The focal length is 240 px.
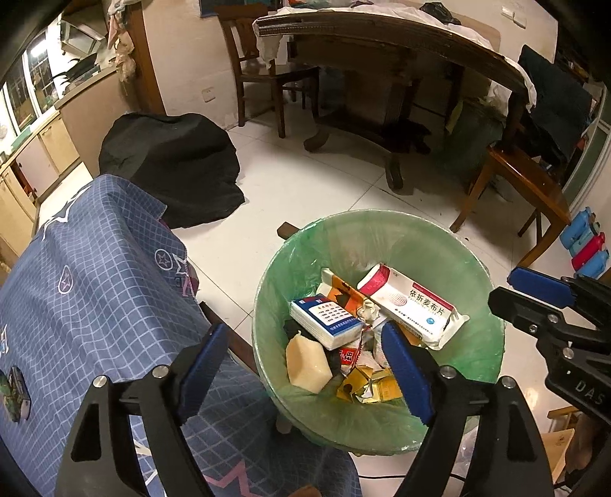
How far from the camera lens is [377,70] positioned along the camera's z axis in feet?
1.751

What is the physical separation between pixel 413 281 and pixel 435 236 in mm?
71

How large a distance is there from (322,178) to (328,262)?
2.799ft

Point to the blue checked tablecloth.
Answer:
[88,291]

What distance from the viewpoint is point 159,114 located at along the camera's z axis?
92.9 centimetres

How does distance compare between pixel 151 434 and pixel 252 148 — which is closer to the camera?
pixel 151 434

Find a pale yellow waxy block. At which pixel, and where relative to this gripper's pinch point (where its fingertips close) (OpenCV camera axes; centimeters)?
(307, 361), offset (0.3, 6.1, 8.0)

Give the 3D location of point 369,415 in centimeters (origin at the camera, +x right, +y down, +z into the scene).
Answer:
(6.1, 14.5, 18.1)

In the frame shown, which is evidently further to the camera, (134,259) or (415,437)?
(134,259)

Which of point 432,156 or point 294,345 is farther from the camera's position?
point 432,156

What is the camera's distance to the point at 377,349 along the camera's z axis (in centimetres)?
27.4

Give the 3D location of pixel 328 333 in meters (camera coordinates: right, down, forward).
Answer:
(0.024, 0.072, 0.225)

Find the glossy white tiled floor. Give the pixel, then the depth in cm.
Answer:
[325,195], 97.8 cm

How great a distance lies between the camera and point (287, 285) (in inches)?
9.67

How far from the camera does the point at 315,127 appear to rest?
135.1cm

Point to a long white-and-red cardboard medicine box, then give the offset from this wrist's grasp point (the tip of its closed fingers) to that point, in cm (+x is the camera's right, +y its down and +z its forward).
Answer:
(412,302), offset (13.3, 1.6, 13.3)

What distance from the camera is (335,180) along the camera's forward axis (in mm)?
1033

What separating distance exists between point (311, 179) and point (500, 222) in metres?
1.021

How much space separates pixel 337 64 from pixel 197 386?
907 millimetres

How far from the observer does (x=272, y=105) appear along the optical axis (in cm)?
153.1

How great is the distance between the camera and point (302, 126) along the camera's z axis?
4.477ft
